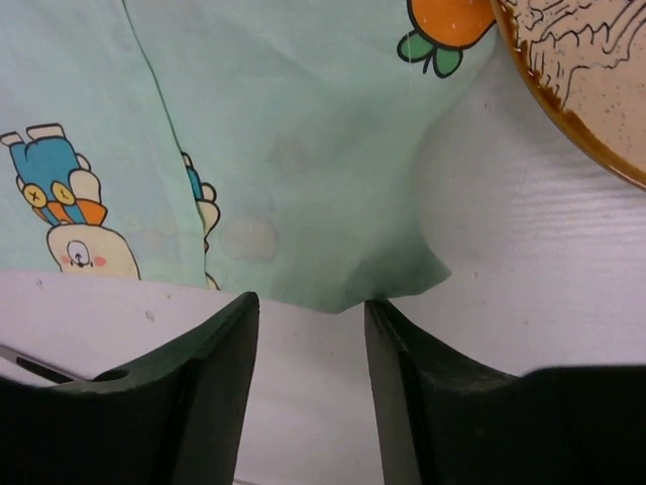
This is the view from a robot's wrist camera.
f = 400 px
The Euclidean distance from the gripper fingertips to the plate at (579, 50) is 11.0 cm.
